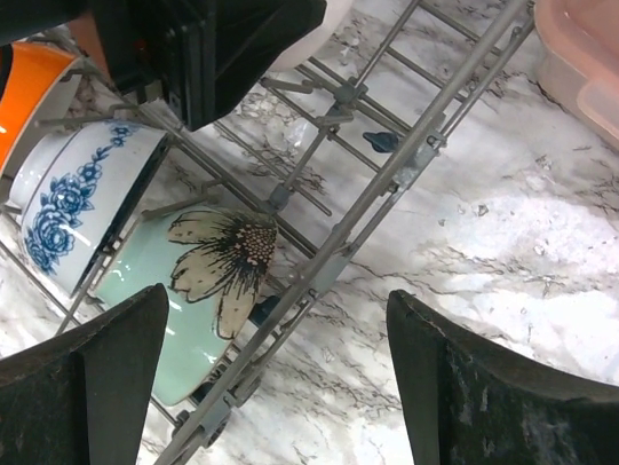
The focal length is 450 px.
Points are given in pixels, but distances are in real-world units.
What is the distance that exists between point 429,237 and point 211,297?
159 mm

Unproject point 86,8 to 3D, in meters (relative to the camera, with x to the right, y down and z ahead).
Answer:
(-0.068, -0.068, 0.134)

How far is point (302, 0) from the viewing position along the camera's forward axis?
7.15 inches

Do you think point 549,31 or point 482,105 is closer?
point 549,31

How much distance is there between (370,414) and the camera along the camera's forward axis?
12.60 inches

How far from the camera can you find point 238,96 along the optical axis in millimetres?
184

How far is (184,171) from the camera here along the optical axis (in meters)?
0.350

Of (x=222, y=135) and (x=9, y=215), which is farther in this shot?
(x=9, y=215)

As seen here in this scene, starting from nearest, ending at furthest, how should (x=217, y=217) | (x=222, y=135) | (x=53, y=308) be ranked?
1. (x=217, y=217)
2. (x=222, y=135)
3. (x=53, y=308)

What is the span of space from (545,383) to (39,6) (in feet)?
0.523

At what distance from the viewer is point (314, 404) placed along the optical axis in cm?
33.2

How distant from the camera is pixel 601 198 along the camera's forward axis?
26.9cm

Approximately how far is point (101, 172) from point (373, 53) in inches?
7.46

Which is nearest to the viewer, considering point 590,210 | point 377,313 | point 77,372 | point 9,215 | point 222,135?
point 77,372

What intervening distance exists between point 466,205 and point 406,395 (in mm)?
195

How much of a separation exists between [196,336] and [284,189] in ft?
0.381

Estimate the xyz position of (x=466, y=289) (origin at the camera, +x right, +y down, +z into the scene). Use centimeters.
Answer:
(10.2, 3.7, 29.5)

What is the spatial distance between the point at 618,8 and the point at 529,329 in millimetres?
193

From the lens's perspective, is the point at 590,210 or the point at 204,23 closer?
the point at 204,23

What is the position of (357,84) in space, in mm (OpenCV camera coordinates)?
(29, -89, 273)

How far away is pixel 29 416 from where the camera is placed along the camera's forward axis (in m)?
0.071

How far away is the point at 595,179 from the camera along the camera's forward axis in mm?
270

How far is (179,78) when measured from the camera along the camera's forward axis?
0.153 metres
